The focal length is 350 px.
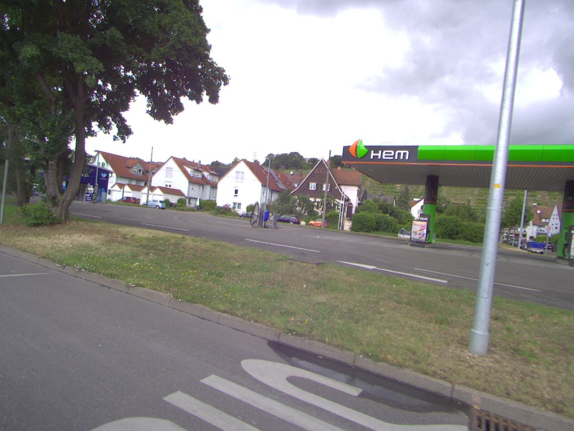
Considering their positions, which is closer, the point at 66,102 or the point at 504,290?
the point at 504,290

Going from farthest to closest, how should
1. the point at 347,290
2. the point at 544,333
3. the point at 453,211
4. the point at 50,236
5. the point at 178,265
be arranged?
the point at 453,211
the point at 50,236
the point at 178,265
the point at 347,290
the point at 544,333

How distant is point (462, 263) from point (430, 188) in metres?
11.3

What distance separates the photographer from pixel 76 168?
11546mm

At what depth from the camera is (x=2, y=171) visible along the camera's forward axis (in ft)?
36.4

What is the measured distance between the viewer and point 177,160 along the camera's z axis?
7165 cm

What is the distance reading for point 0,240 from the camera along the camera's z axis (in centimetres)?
900

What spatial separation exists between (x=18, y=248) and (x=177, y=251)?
3.71 m

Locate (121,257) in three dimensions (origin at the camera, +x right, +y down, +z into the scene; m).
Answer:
(-3.83, 0.93, 8.10)

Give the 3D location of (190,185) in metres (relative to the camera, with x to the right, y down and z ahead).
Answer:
(-19.05, -5.73, 69.75)

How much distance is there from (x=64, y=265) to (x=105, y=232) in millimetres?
4018

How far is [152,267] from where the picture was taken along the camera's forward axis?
739 cm

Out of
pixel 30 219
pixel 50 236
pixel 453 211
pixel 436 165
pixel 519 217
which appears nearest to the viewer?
pixel 50 236

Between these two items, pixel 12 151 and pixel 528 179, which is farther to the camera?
pixel 528 179

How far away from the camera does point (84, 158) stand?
38.1 ft

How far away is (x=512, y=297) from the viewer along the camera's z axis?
7.75m

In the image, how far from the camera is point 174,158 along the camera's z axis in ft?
235

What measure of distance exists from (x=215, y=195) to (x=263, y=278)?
7167cm

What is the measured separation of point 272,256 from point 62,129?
7717mm

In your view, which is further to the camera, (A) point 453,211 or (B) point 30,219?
(A) point 453,211

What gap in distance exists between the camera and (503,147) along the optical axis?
4.26 m

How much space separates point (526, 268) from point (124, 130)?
16600mm

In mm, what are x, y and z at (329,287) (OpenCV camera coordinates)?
(804, 1318, 6738)
